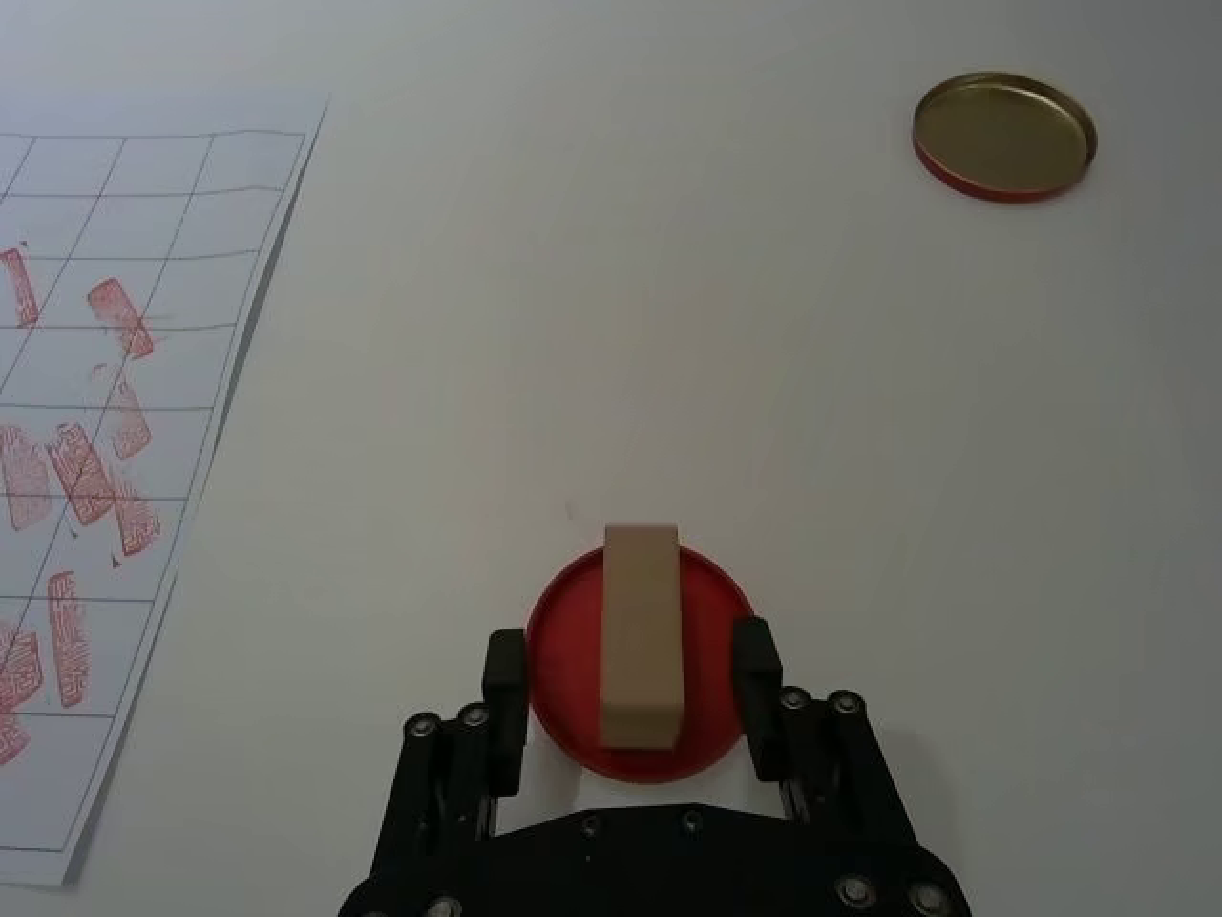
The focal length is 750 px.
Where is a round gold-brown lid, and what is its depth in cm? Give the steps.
Pixel: (1005, 136)
Edge pixels: (914, 122), (1095, 152)
Size in pixels = √((1095 - 914)² + (152 - 122)²) = 183 px
True size ≈ 6.2 cm
Depth = focal length · true size / size in pixels = 750 · 6.2 / 183 = 25.4 cm
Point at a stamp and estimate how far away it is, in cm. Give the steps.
Pixel: (640, 637)
Edge pixels: (641, 526), (641, 749)
Size in pixels = 749 - 526 = 223 px
True size ≈ 5.1 cm
Depth = focal length · true size / size in pixels = 750 · 5.1 / 223 = 17.2 cm
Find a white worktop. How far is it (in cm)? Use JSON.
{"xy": [573, 323], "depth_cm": 24.8}
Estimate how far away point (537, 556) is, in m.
0.21
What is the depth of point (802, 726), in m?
0.14
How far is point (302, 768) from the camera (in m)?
0.19
